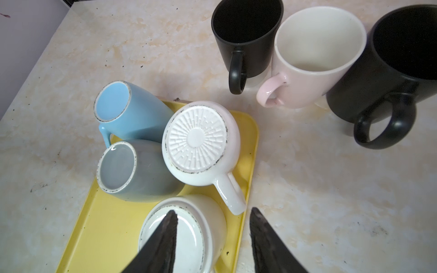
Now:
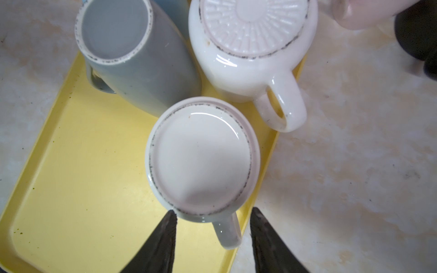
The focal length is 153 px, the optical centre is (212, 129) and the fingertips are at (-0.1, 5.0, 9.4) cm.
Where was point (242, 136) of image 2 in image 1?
[196, 228]
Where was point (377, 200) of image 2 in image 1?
[351, 262]
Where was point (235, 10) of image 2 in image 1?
[187, 140]
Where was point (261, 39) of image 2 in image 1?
[202, 159]
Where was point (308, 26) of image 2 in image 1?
[229, 147]
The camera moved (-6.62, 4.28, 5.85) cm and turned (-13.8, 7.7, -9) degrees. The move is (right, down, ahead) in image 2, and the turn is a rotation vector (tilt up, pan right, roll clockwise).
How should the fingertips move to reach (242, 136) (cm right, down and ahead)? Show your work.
Match in image 1: (196, 228)
Lens distortion: small
Corrected for the turn = (196, 228) rotated by (13.8, -7.7, 9) degrees = (166, 179)
Disparity in x = 166 − 242 = -76 px
Pixels from centre = 166 − 212 = -46 px
Depth = (focal length × move right − pixels from centre × move ahead) ÷ disparity = (153 × (-6.62) − (-46) × 5.85) ÷ (-76) = (-1012.86 − (-269.1)) ÷ (-76) = -743.76 ÷ (-76) = 9.8 cm
Right of the camera = (x − centre x) × depth ÷ focal length = (242 − 212) × 9.8 ÷ 153 = 1.9 cm
Down from the camera = (y − centre y) × depth ÷ focal length = (136 − 129) × 9.8 ÷ 153 = 0.4 cm
From the fingertips = (right, down, depth) − fingertips = (1.9, 0.4, 9.8) − (-0.1, 5.0, 9.4) = (2.0, -4.6, 0.4) cm
Would the fingertips close on that exact spot? no
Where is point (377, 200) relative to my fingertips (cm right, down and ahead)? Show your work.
Match in image 1: (351, 262)
Lens distortion: small
Corrected for the turn = (351, 262) rotated by (13.8, -7.7, 9) degrees = (286, 213)
Disparity in x = 286 − 377 = -91 px
Pixels from centre = 286 − 212 = 74 px
Depth = (focal length × move right − pixels from centre × move ahead) ÷ disparity = (153 × (-6.62) − 74 × 5.85) ÷ (-91) = (-1012.86 − 432.9) ÷ (-91) = -1445.76 ÷ (-91) = 15.9 cm
Right of the camera ≈ 17.1 cm
Down from the camera ≈ 6.9 cm
From the fingertips = (right, down, depth) − fingertips = (17.1, 6.9, 15.9) − (-0.1, 5.0, 9.4) = (17.2, 1.9, 6.5) cm
Would the fingertips close on that exact spot? no
